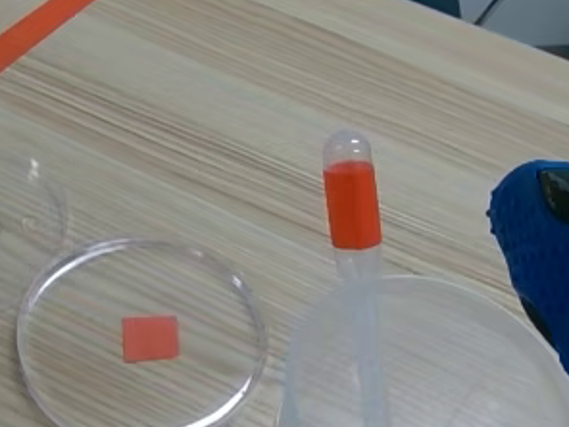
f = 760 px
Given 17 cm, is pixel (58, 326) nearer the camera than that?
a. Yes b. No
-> b
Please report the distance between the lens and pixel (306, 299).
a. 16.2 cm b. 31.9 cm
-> b
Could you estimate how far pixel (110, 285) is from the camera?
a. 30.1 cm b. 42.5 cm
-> a
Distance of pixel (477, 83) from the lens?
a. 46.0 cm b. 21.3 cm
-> a
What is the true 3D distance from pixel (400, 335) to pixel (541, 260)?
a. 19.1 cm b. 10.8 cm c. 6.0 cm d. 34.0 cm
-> b
